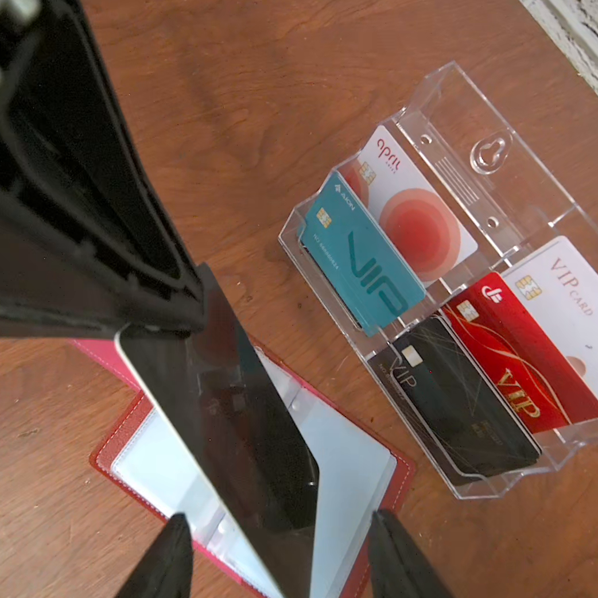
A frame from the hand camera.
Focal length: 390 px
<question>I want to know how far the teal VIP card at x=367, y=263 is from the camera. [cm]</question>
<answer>Close to 24.0 centimeters.</answer>
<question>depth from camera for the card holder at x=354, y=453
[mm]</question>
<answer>It's about 227 millimeters away.</answer>
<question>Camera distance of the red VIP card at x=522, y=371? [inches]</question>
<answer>Roughly 8.4 inches from the viewpoint.</answer>
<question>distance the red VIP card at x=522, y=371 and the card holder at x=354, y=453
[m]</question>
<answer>It's about 0.103 meters.</answer>
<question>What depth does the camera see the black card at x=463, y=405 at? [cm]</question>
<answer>Approximately 21.9 centimeters.</answer>
